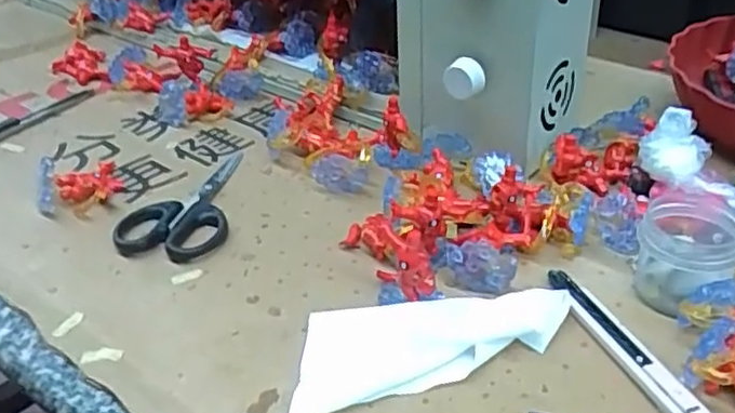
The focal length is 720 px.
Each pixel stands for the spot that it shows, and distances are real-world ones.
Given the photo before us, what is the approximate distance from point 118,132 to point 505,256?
36.0 centimetres

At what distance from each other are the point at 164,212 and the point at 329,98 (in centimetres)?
17.9

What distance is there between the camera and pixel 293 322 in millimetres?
389

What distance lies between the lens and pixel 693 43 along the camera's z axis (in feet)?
2.01

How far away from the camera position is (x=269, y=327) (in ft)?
1.28

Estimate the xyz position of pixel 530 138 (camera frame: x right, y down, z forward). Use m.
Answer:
(0.110, -0.045, 0.479)

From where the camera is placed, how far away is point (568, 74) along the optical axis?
500 millimetres

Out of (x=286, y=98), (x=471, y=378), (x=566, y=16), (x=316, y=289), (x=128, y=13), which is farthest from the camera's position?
(x=128, y=13)

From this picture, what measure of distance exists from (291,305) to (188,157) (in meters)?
0.21

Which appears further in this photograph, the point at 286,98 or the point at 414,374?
the point at 286,98

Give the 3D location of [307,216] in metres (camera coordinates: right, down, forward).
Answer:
(-0.039, 0.007, 0.477)

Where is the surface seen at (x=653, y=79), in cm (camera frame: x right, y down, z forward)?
(26.8, -11.9, 65.7)

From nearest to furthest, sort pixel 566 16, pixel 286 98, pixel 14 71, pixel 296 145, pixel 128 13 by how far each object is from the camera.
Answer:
pixel 566 16
pixel 296 145
pixel 286 98
pixel 14 71
pixel 128 13

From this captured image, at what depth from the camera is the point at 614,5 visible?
0.81 m

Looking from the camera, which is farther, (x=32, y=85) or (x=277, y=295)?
(x=32, y=85)

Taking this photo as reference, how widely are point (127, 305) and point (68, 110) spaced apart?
0.933 ft

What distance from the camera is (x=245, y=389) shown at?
0.35m

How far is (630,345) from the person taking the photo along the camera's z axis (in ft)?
1.14

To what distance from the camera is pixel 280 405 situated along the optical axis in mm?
339

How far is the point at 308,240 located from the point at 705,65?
1.271ft

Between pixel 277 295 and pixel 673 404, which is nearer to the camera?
pixel 673 404

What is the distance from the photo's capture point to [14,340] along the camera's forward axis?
40.5cm

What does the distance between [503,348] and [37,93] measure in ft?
1.72
